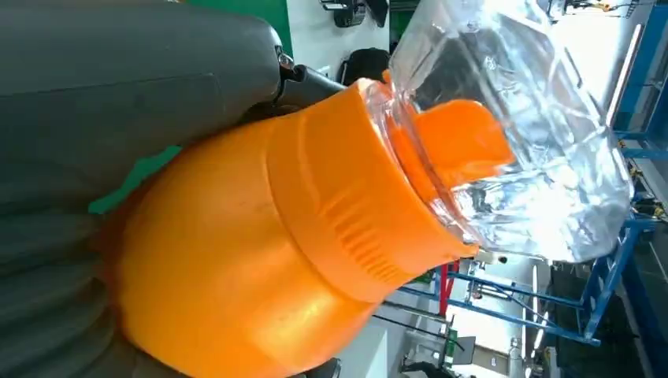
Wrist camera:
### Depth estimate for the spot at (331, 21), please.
81.8 centimetres

